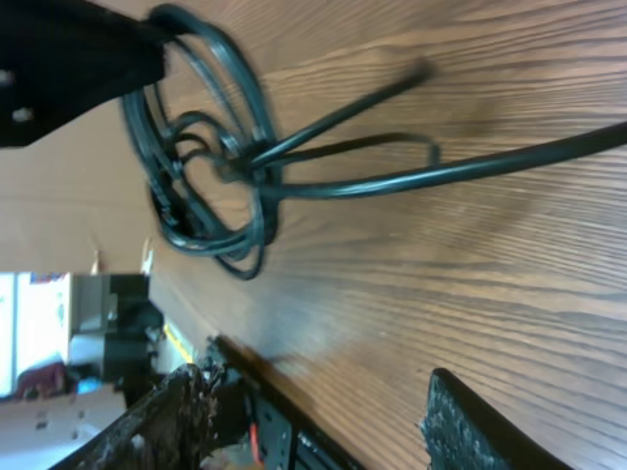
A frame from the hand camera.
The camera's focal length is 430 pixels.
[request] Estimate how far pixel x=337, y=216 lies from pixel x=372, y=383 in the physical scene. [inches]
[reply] Between pixel x=372, y=383 and pixel x=337, y=216, the distance is 6.1 inches.
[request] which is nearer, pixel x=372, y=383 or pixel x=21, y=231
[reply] Looking at pixel x=372, y=383 and pixel x=21, y=231, what sits nearer the lens is pixel x=372, y=383.
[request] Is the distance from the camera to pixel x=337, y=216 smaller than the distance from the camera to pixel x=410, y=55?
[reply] No.
